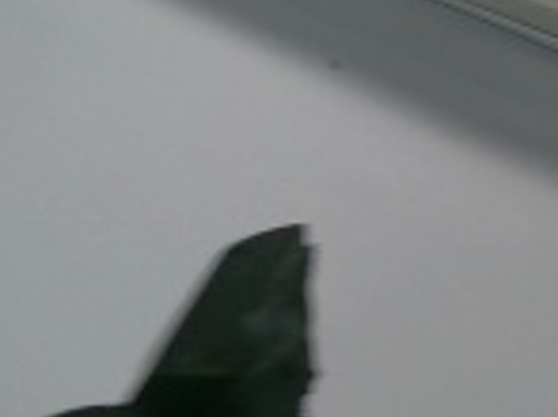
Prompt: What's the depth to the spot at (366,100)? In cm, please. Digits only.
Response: 24.6

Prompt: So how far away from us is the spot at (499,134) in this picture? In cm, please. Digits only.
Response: 22.8

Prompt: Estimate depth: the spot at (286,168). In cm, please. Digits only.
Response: 23.7

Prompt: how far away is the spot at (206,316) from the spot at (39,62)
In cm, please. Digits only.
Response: 22.2

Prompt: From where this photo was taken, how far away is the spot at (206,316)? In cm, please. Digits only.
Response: 8.4

